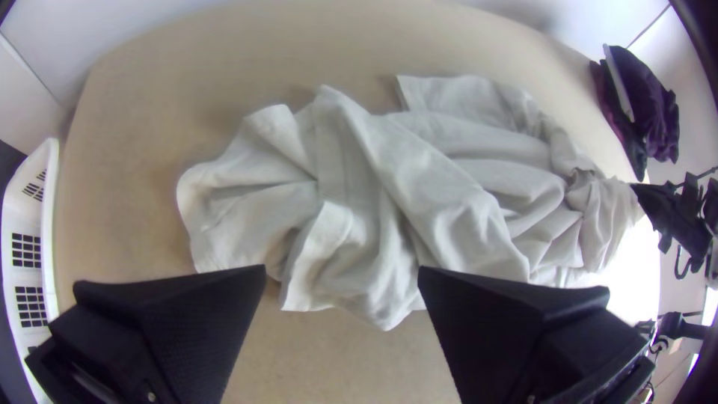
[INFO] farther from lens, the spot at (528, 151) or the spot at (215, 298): The spot at (528, 151)
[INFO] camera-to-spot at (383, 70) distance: 24.4cm
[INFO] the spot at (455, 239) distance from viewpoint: 15.2cm
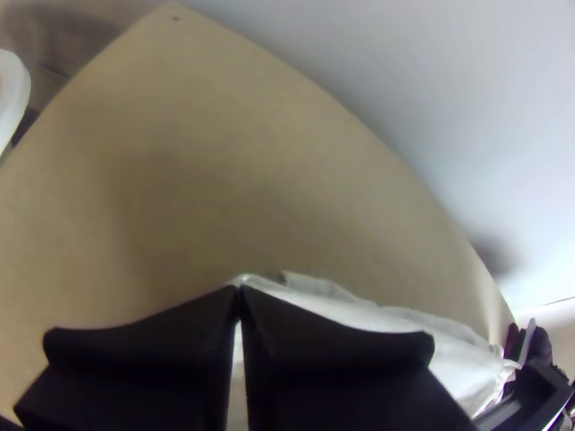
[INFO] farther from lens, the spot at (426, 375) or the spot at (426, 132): The spot at (426, 132)
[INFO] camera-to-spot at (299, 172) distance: 21.3cm
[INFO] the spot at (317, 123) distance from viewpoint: 24.3cm
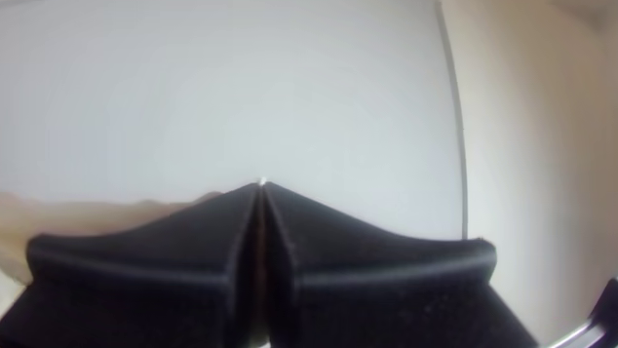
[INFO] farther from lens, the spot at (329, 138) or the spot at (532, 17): The spot at (532, 17)
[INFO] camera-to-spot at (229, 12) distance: 76.5cm
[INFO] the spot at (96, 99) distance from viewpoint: 69.4cm
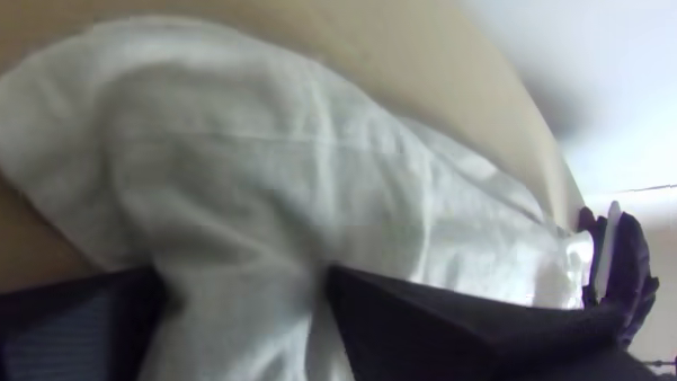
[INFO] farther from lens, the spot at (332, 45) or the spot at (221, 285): The spot at (332, 45)
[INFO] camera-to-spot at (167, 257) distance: 9.8cm
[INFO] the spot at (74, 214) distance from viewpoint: 8.7cm
